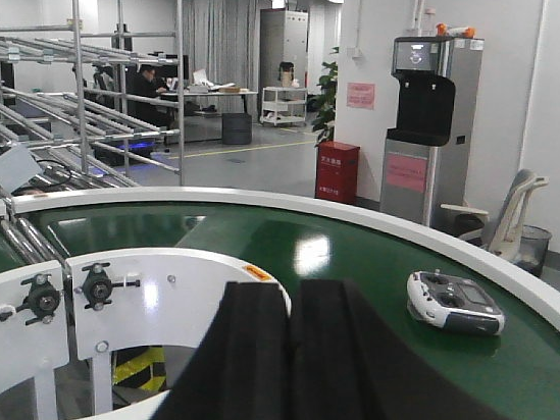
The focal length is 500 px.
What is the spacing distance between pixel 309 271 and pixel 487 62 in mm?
2475

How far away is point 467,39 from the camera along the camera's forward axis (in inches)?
113.17

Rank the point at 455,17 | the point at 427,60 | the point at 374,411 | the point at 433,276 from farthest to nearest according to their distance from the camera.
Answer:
1. the point at 455,17
2. the point at 427,60
3. the point at 433,276
4. the point at 374,411

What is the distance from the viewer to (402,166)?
3130 mm

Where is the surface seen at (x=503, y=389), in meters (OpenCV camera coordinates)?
(0.336, 0.271, 0.776)

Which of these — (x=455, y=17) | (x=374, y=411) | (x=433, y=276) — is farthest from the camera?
(x=455, y=17)

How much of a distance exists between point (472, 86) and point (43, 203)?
2.528 meters

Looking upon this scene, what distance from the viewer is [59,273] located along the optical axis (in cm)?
105.9

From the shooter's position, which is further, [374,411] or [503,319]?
[503,319]

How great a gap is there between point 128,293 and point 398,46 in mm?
2435

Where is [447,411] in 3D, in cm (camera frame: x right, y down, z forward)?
(2.5, 3.0, 7.7)

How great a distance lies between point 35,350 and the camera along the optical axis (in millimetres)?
1058

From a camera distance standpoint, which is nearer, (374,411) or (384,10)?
(374,411)

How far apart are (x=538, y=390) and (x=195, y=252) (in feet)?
2.336

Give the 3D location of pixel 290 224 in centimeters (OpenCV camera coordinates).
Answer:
(2.9, 4.3, 145.1)

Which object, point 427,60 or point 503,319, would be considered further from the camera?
point 427,60

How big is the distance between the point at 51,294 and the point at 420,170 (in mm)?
2434

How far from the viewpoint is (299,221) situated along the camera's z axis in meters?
1.481

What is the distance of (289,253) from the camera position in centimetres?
125.4

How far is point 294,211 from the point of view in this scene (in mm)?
1565

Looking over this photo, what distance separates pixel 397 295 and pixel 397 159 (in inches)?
86.46

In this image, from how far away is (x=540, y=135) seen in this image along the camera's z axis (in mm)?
2931

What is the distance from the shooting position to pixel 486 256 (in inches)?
46.90
